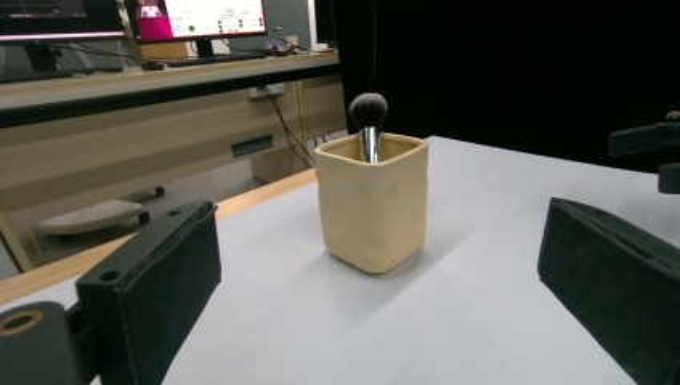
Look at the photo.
- distance between point column 530, row 276 and the cup at column 369, row 199: 158 millimetres.
- distance between point column 539, row 198 and point column 411, row 287: 242 millimetres.
- distance between point column 4, row 145 and point column 207, row 24: 950 millimetres.
- distance between point column 478, row 350 and point column 198, row 218: 222 millimetres.
- distance from camera to point column 411, row 287: 298 millimetres.
